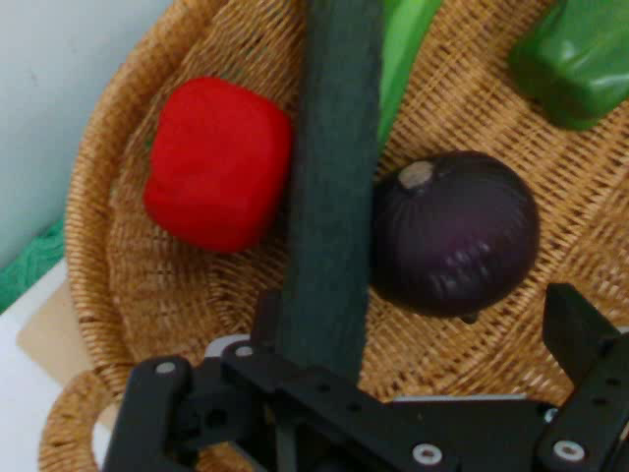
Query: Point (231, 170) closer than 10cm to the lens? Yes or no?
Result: no
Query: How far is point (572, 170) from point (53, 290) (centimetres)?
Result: 28.5
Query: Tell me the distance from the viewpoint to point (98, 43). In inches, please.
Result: 13.8
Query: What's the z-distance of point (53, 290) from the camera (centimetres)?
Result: 32.4
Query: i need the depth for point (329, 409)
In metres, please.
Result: 0.109
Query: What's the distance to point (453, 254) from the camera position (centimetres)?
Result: 24.6
